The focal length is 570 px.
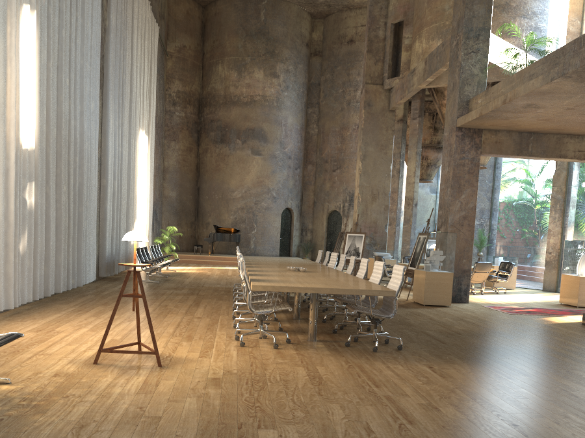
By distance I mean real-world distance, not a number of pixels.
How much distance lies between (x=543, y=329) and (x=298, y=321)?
4.00 meters

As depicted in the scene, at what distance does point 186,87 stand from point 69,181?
16.5 metres

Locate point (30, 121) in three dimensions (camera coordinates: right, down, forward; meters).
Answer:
(-3.93, -1.44, 8.74)

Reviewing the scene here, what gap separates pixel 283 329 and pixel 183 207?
63.0 ft

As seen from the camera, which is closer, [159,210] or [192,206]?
[159,210]

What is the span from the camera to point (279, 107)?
26209 millimetres

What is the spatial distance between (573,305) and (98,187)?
38.1 feet

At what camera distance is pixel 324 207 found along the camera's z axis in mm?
27188

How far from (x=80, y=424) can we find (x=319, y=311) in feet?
22.1

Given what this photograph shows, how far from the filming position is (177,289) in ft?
41.1

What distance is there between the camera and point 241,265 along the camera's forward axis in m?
7.48

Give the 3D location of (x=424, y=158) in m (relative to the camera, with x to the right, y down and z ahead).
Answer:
(4.93, -2.24, 21.84)

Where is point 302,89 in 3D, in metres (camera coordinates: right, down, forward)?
(0.46, -5.89, 27.26)

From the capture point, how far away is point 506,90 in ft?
36.5

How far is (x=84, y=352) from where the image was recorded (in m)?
5.78

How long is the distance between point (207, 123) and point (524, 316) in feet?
62.1

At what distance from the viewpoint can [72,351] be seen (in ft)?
19.0

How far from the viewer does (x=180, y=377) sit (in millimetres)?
4934

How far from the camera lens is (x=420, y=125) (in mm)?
19065

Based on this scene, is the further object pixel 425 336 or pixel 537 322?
pixel 537 322

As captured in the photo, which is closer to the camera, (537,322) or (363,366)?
(363,366)

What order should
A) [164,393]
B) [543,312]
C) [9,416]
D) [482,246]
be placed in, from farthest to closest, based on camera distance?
[482,246], [543,312], [164,393], [9,416]

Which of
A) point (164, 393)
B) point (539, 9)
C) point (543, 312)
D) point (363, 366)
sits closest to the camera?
point (164, 393)
